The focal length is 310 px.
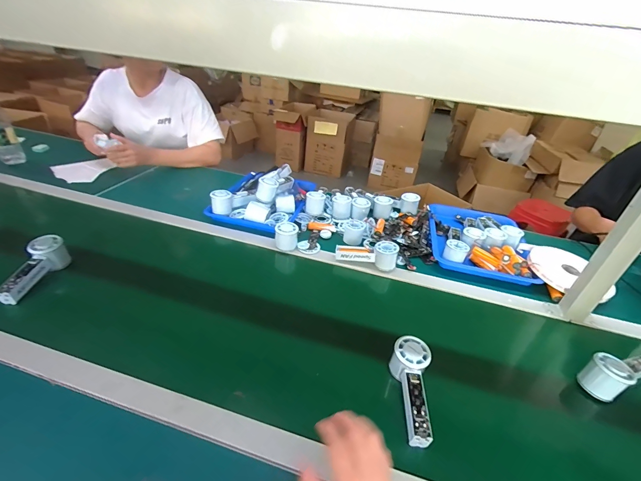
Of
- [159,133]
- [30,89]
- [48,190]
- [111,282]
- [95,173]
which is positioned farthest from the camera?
[30,89]

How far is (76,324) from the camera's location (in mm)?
670

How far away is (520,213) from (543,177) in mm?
627

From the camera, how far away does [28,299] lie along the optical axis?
60.8cm

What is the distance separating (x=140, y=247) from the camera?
120.7 cm

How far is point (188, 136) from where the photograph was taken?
1195 millimetres

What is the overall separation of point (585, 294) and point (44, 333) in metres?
1.105

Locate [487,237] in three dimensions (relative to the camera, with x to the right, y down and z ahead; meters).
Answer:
(0.443, -0.009, 0.824)

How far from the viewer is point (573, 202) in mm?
1130

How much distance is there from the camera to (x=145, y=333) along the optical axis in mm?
759

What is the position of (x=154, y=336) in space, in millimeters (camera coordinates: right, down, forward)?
(-419, 242, 784)

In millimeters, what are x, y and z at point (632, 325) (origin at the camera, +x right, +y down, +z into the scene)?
(690, 188, 689)

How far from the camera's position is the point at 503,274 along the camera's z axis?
0.749 meters

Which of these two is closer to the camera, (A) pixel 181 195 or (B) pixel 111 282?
(B) pixel 111 282

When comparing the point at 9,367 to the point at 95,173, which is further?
the point at 95,173

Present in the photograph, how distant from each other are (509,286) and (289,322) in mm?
532

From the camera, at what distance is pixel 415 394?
464mm

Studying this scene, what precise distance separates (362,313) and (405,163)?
2171 millimetres

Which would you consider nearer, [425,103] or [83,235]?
[83,235]

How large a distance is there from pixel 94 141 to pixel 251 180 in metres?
0.521

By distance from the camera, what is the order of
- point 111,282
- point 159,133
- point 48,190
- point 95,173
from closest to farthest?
1. point 111,282
2. point 48,190
3. point 95,173
4. point 159,133

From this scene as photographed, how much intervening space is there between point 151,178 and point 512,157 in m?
2.541

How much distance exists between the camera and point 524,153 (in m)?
2.406
